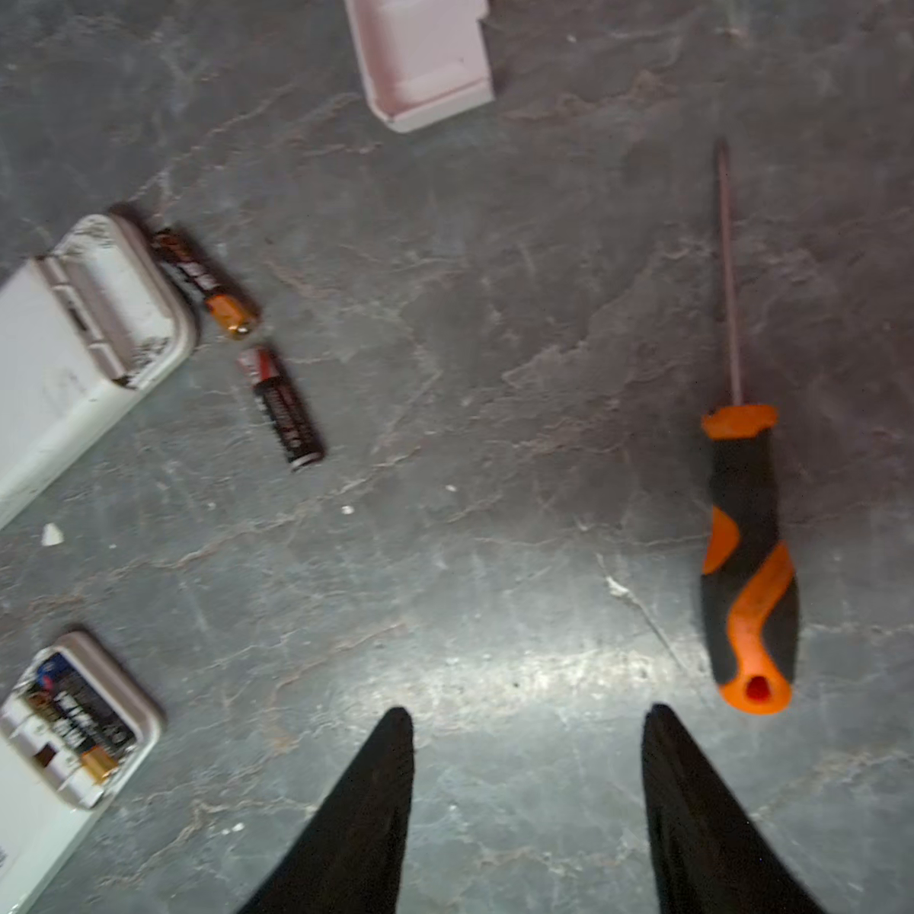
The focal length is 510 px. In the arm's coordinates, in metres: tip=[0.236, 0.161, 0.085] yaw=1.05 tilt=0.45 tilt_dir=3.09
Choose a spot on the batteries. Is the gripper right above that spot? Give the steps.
Batteries: at (283, 408)
Where the gripper would land: (565, 590)
Error right in the picture ≈ -0.093 m
Error up in the picture ≈ 0.056 m
Picture right, in the arm's axes = (cos(yaw), sin(yaw)) = (cos(1.05), sin(1.05)) = (0.498, 0.867)
Picture up, in the arm's axes = (-sin(yaw), cos(yaw)) = (-0.867, 0.498)
Move = error right × picture right + error up × picture up = -0.093 × (0.498, 0.867) + 0.056 × (-0.867, 0.498) = (-0.095, -0.053) m
New position = tip + move = (0.236, 0.161) + (-0.095, -0.053) = (0.141, 0.108) m
Length of the move = √((-0.095)² + (-0.053)²) = 0.109 m
Lined up (within 0.02 m)? 0.109 ≥ 0.02, so no
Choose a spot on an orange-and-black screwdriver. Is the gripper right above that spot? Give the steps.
Orange-and-black screwdriver: at (746, 554)
Where the gripper would land: (565, 590)
Error right in the picture ≈ 0.051 m
Error up in the picture ≈ 0.019 m
Picture right, in the arm's axes = (cos(yaw), sin(yaw)) = (cos(1.05), sin(1.05)) = (0.498, 0.867)
Picture up, in the arm's axes = (-sin(yaw), cos(yaw)) = (-0.867, 0.498)
Move = error right × picture right + error up × picture up = 0.051 × (0.498, 0.867) + 0.019 × (-0.867, 0.498) = (0.009, 0.054) m
New position = tip + move = (0.236, 0.161) + (0.009, 0.054) = (0.245, 0.215) m
Length of the move = √(0.009² + 0.054²) = 0.055 m
Lined up (within 0.02 m)? 0.055 ≥ 0.02, so no
